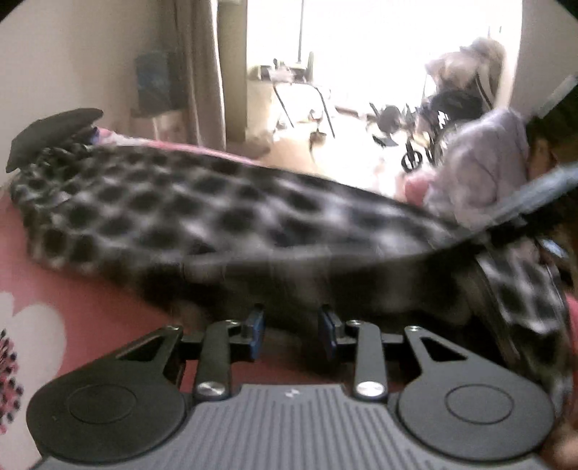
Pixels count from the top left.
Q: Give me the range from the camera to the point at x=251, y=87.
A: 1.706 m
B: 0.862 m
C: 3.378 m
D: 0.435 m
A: A
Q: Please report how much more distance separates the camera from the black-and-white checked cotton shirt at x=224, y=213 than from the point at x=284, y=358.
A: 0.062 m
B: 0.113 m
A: B
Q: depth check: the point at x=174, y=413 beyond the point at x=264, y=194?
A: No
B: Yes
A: A
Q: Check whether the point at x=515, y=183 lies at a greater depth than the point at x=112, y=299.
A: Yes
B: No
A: A
